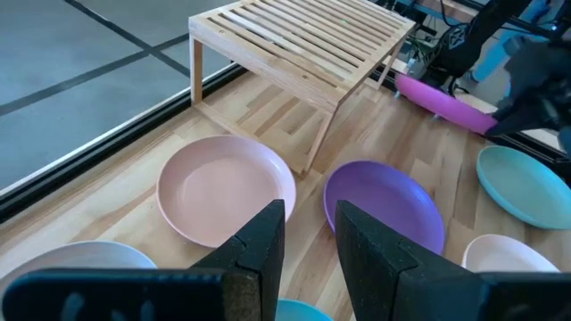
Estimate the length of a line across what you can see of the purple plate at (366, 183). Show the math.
Actual span ≈ 19.8 cm
Edge pixels: (324, 190), (440, 215)
Apparent span = √((440 − 324)² + (215 − 190)²) = 119 px
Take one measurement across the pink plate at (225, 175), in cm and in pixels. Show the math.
Actual span ≈ 19.3 cm
Edge pixels: (161, 210), (286, 164)
Apparent span = √((286 − 161)² + (210 − 164)²) = 133 px
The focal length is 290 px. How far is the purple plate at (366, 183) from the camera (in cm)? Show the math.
Distance = focal length × actual span / apparent span = 290 × 19.8 / 119 = 48.3 cm
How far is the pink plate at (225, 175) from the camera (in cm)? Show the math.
Distance = focal length × actual span / apparent span = 290 × 19.3 / 133 = 42.1 cm
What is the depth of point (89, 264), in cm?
33.4
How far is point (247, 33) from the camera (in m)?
0.423
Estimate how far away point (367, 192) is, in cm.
49.7
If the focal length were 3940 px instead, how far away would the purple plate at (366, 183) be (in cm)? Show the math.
Distance = focal length × actual span / apparent span = 3940 × 19.8 / 119 = 655.6 cm
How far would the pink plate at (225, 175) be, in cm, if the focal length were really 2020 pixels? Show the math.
Distance = focal length × actual span / apparent span = 2020 × 19.3 / 133 = 293.1 cm
